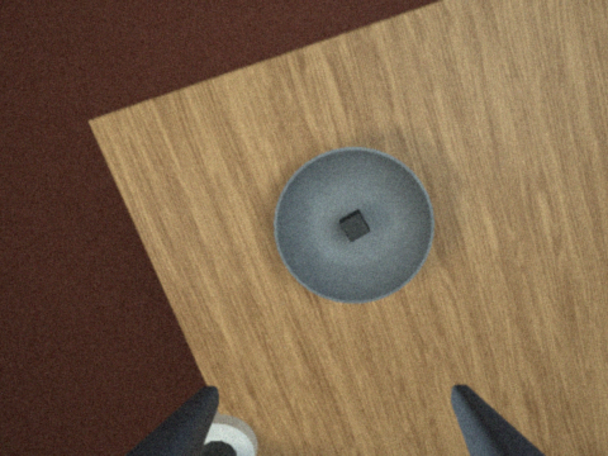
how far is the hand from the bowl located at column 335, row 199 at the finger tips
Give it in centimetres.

31.7

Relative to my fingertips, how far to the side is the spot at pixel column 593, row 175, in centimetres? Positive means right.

+28.5

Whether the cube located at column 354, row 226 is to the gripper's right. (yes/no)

Yes.

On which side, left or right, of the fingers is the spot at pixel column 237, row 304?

left

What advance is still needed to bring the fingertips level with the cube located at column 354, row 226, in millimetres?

292

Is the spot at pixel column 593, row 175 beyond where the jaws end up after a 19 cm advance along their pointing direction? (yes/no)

Yes.

